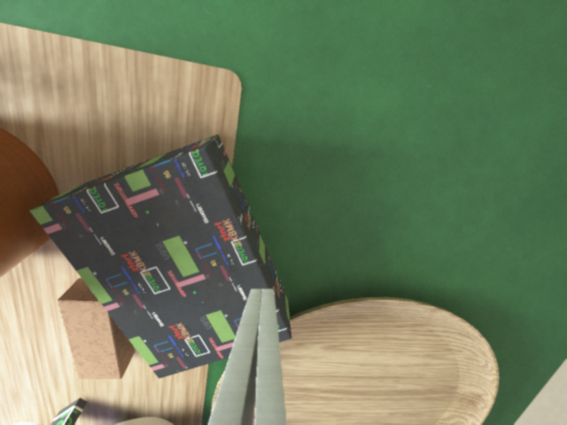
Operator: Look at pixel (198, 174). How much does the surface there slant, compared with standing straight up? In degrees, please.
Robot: Around 90 degrees
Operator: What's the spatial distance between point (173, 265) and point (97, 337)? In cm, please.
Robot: Around 9.4 cm
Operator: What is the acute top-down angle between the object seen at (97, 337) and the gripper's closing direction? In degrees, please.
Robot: Around 85 degrees
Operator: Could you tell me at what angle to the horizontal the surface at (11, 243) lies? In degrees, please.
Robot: Around 88 degrees
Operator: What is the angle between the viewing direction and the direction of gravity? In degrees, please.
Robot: Around 24 degrees
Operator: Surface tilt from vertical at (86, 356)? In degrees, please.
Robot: Around 90 degrees
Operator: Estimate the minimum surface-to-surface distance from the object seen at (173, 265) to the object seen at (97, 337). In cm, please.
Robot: Around 1.0 cm
